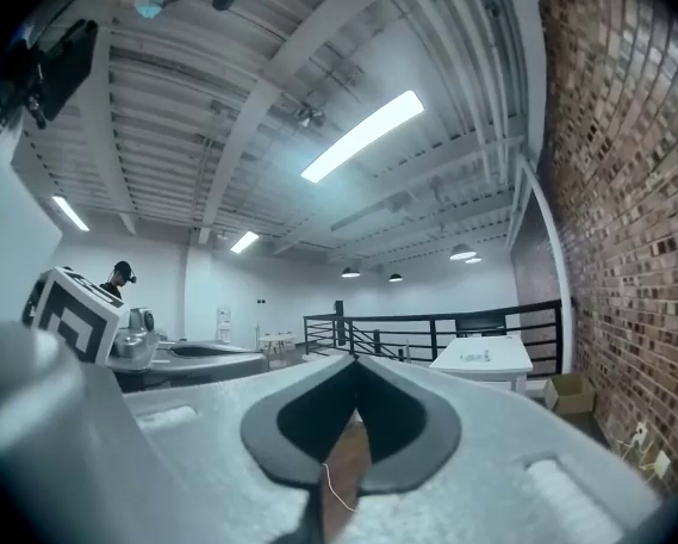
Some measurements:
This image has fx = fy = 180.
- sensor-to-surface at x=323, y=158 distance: 135 cm
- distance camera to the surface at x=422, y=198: 268 cm
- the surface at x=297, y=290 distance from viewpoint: 536 cm
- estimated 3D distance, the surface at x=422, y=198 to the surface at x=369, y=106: 178 cm
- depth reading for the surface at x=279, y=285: 501 cm
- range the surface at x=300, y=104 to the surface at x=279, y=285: 452 cm
